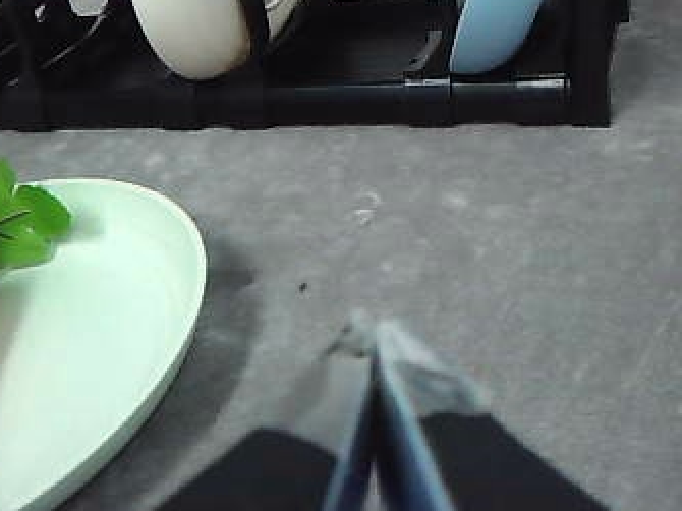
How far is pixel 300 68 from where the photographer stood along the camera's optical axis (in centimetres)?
48.7

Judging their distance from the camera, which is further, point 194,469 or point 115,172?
point 115,172

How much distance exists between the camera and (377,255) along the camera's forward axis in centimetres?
36.1

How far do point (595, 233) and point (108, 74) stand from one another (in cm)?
31.6

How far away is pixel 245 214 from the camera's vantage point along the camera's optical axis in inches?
15.98

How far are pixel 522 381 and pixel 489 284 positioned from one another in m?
0.049

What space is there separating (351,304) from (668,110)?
0.558 ft

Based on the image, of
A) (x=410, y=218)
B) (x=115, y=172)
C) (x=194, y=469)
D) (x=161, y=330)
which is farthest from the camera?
(x=115, y=172)

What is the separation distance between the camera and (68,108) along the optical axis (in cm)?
50.1

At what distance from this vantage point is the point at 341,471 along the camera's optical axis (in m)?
0.095

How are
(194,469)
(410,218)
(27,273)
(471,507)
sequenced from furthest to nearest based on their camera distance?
(27,273) → (410,218) → (194,469) → (471,507)

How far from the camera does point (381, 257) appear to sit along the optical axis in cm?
35.9

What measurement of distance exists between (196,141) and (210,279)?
0.118 meters

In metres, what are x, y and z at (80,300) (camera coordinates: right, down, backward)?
(-0.104, 0.017, -0.377)

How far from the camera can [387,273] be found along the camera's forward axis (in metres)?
0.351

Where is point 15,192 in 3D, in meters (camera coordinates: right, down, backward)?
(-0.135, -0.027, -0.386)

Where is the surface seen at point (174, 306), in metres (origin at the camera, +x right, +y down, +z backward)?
(-0.062, 0.019, -0.348)

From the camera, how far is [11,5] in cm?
46.8

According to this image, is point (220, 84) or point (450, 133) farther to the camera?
point (220, 84)

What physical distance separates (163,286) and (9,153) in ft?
0.628

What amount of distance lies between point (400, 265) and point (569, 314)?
0.229ft

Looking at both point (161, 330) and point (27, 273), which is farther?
point (27, 273)

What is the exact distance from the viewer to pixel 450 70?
15.97 inches
